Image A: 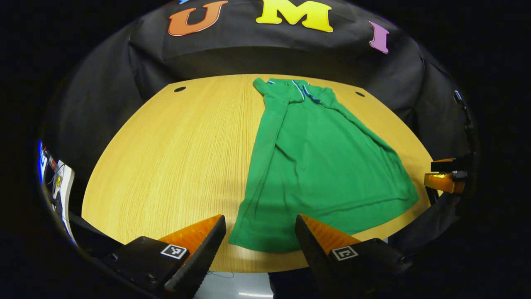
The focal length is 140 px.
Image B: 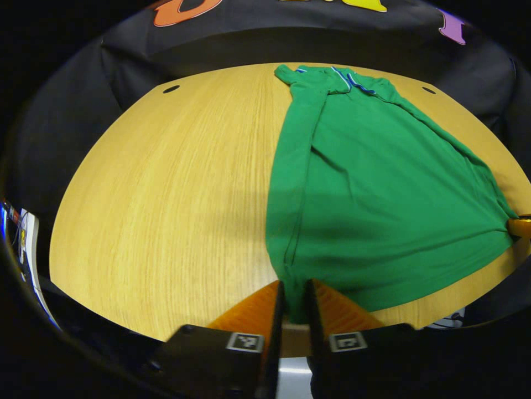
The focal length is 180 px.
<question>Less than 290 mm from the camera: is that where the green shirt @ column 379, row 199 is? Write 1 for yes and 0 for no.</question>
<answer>1</answer>
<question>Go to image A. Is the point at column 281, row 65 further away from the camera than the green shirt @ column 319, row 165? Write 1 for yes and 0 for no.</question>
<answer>1</answer>
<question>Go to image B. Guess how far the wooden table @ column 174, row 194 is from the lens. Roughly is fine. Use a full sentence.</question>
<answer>The estimated depth of the wooden table @ column 174, row 194 from the camera is 171 mm.</answer>
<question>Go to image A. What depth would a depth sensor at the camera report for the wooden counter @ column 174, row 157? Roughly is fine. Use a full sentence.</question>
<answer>The depth of the wooden counter @ column 174, row 157 is 191 mm.</answer>
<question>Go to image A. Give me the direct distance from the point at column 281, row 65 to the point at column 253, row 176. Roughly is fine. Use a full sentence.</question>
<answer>The distance of the point at column 281, row 65 from the point at column 253, row 176 is about 558 mm.</answer>
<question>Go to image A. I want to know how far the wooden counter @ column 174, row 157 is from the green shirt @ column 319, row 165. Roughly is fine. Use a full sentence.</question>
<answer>The actual distance between the wooden counter @ column 174, row 157 and the green shirt @ column 319, row 165 is close to 242 mm.</answer>
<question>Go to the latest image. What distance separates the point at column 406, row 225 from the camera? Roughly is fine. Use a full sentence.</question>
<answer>Measured from the camera, the point at column 406, row 225 is 128 mm away.</answer>
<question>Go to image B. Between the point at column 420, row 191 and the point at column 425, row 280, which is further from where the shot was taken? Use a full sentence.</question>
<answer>Between the point at column 425, row 280 and the point at column 420, row 191, the greater distance from the camera belongs to the point at column 420, row 191.</answer>
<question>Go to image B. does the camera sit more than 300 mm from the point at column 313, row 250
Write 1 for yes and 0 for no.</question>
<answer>0</answer>
